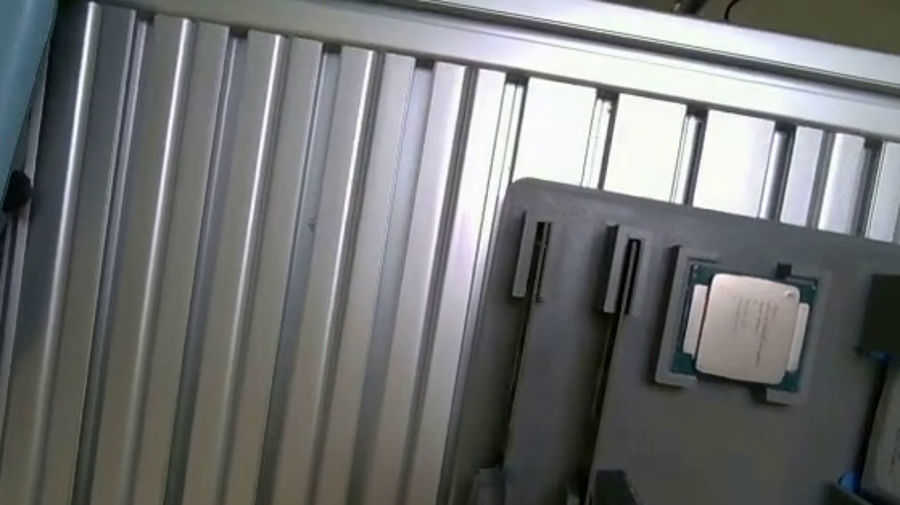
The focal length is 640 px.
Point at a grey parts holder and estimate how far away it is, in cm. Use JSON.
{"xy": [565, 399], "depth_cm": 27.3}
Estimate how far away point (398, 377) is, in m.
0.282
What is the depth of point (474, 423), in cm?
27.8
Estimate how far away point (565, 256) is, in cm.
27.1
